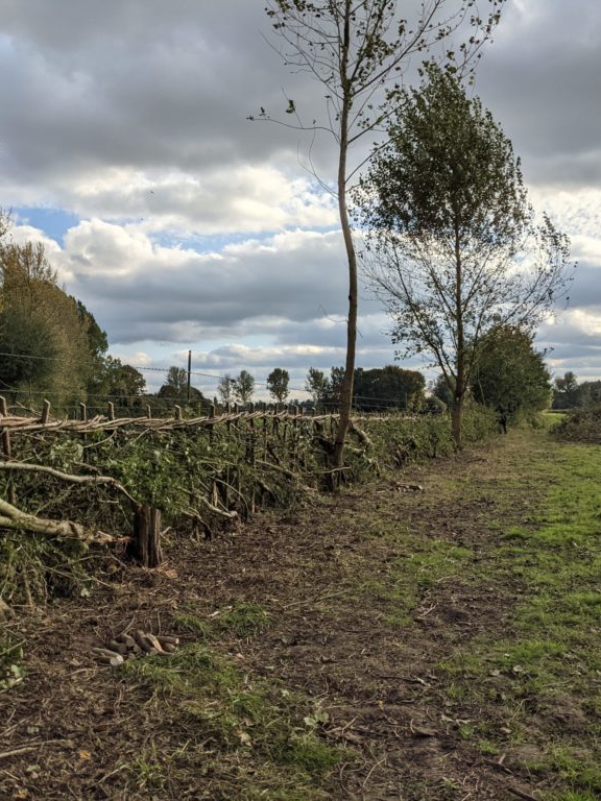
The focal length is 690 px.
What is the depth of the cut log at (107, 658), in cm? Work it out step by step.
Opposite edges: (93, 651), (124, 663)
Physical size ≈ 18.5 cm
Size in the image = √((124 − 93)² + (663 − 651)²) = 33 px
Distance from the camera = focal length × physical size ÷ size in the image = 690 × 18.5 ÷ 33 = 386.8 cm
